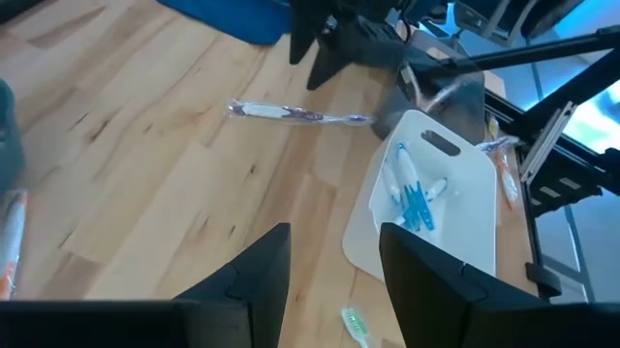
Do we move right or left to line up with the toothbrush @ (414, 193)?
Confirmed: right.
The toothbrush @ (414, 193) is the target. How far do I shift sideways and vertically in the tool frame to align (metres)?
Move the gripper 0.113 metres to the right and 0.094 metres down.
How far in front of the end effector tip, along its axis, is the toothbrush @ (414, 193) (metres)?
0.254 metres.
